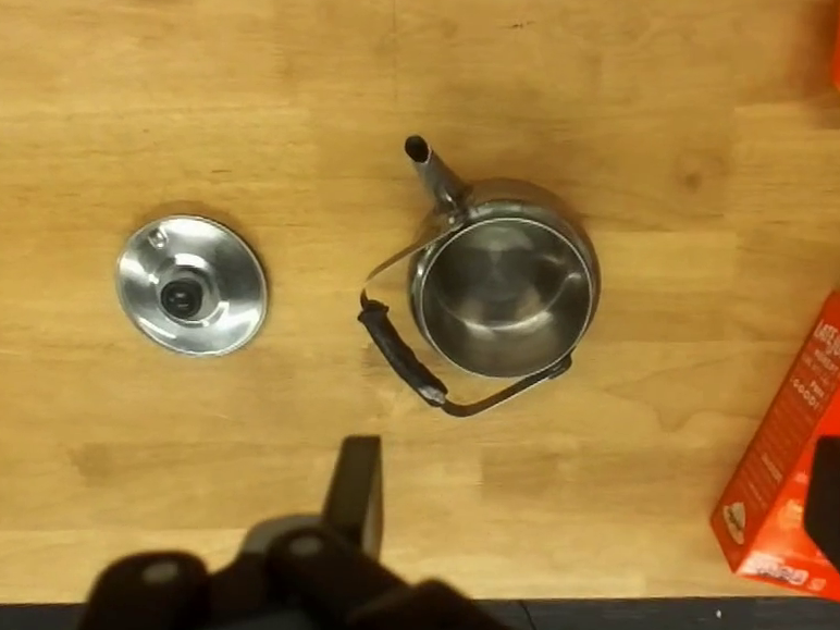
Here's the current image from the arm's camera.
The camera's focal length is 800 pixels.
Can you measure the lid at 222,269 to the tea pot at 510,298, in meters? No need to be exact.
Looks like 0.18m.

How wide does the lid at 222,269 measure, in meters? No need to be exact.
Probably around 0.09m.

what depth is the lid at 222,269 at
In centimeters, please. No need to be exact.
I'd say 50cm.

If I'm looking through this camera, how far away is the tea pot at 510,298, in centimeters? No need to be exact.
52cm, roughly.

